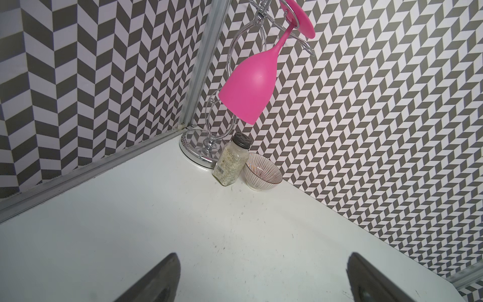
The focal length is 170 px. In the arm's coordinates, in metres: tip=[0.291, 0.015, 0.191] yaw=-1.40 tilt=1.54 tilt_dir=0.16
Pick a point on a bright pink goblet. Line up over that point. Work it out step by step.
Bright pink goblet: at (250, 88)
Spot straight below the gripper: below the picture
Error right in the picture: about -0.038 m
Error up in the picture: about 0.233 m
Picture right, in the arm's axes = (cos(yaw), sin(yaw)) = (cos(-1.40), sin(-1.40)) = (0.170, -0.985)
Picture up, in the arm's axes = (-sin(yaw), cos(yaw)) = (0.985, 0.170)
Move = error right * picture right + error up * picture up = -0.038 * (0.170, -0.985) + 0.233 * (0.985, 0.170) = (0.223, 0.077) m
Goal = tip + move = (0.291, 0.015) + (0.223, 0.077) = (0.514, 0.092) m
Distance to move = sqrt(0.223^2 + 0.077^2) = 0.236 m
Lined up to begin with (within 0.02 m)? 0.236 >= 0.02, so no
